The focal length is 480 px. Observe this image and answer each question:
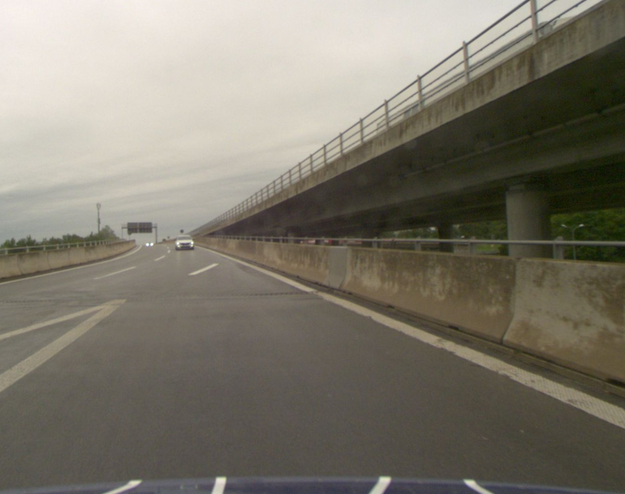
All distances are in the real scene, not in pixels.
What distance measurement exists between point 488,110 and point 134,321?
9.00m

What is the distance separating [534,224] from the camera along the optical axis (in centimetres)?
1672

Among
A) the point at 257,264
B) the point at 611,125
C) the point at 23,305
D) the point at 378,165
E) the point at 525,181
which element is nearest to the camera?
the point at 23,305

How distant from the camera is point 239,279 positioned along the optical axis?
56.2 ft

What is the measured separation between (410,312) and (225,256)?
971 inches

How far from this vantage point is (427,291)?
8.00 meters

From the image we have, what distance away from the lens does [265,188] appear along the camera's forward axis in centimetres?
3748

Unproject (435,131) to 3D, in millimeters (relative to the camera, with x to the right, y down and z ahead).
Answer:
(3082, -3090, 13701)

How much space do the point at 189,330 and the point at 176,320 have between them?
1.25 m

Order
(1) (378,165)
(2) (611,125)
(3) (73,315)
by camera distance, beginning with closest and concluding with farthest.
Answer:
(3) (73,315) → (2) (611,125) → (1) (378,165)

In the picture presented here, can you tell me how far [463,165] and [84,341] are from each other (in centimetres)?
1505

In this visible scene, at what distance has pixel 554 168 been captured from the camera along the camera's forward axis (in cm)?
1518

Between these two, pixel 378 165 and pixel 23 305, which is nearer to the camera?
pixel 23 305

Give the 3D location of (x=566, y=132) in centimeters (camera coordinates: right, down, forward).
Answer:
(565, -266, 1249)

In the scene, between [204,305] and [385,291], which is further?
[204,305]

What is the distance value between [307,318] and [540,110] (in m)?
7.70

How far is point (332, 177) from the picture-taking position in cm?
2203

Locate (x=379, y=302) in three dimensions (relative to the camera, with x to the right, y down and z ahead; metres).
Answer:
(1.13, 1.04, 9.50)

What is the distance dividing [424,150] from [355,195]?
11998 millimetres

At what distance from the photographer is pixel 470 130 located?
14.4 m

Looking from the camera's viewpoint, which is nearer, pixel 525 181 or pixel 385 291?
pixel 385 291

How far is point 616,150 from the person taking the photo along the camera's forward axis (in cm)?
1324

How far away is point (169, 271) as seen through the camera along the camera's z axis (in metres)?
20.8
